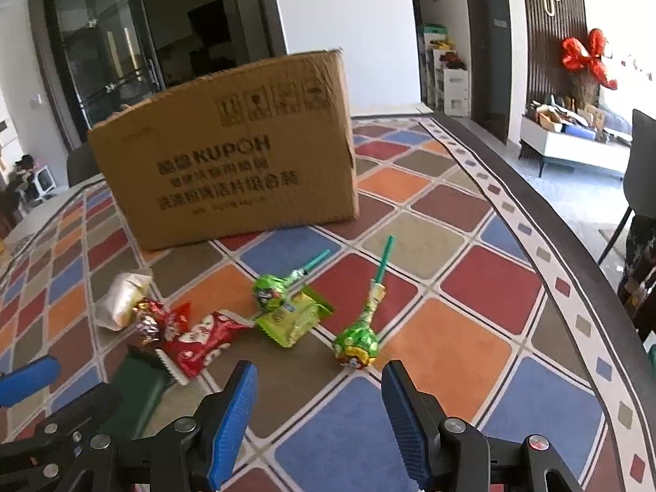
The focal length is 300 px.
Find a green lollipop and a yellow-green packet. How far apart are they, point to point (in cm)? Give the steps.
Green lollipop: at (357, 342), depth ≈ 15.5 cm
Yellow-green packet: at (286, 325), depth ≈ 18.3 cm
Offset across the image ≈ 4.0 cm
Depth offset = 18.3 - 15.5 = 2.8 cm
Distance = √(offset across the image² + depth offset²) = √(4.0² + 2.8²) = 4.9 cm
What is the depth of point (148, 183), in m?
0.23
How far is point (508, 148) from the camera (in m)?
2.09
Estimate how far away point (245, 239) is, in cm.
27.8
